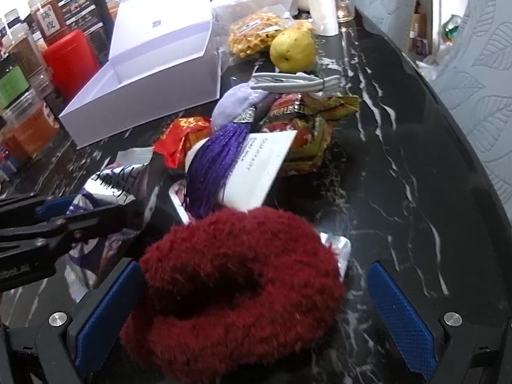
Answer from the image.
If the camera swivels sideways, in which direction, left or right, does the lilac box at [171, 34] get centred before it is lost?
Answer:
left
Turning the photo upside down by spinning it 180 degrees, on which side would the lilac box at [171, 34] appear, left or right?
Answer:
right
